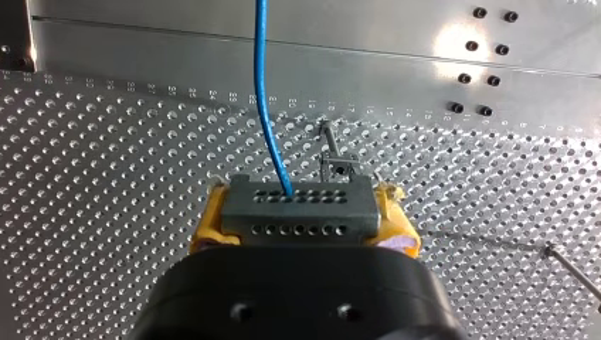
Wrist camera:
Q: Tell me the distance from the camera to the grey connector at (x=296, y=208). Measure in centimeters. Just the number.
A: 11.9
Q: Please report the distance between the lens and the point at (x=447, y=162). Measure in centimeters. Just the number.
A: 45.6
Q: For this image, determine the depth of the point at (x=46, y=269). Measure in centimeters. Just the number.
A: 49.6
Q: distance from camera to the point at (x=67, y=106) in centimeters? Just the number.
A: 42.6
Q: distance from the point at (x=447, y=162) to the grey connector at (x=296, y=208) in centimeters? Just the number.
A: 37.4
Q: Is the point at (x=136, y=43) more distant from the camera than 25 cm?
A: yes
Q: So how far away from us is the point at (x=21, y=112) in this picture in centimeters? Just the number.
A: 42.7
